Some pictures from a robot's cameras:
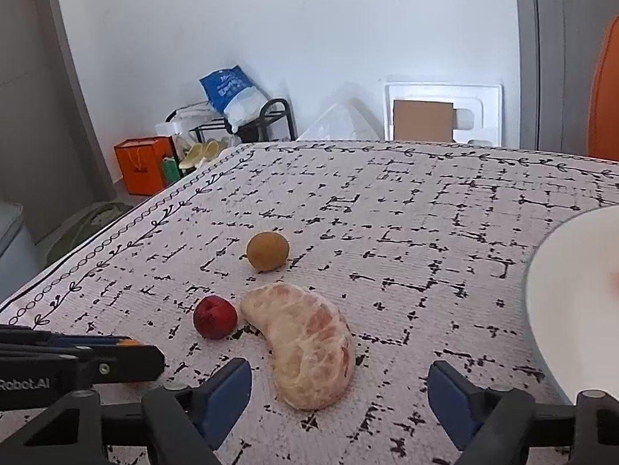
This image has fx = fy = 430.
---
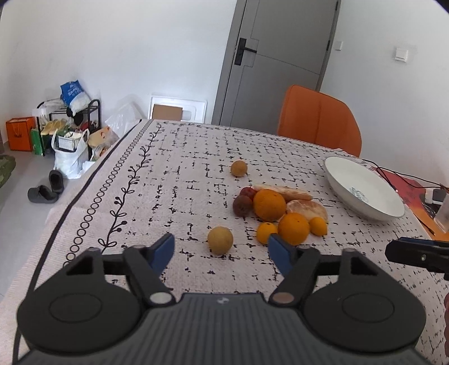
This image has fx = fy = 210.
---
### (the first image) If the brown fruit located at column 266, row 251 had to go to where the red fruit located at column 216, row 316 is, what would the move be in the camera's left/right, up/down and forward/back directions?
0.8 in left, then 1.4 in down, then 1.8 in back.

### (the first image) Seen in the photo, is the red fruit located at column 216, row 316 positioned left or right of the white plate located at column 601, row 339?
Left.

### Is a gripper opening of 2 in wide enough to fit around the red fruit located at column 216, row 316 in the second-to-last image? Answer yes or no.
Yes.

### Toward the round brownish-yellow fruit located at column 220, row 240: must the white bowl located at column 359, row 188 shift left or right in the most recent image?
Left.

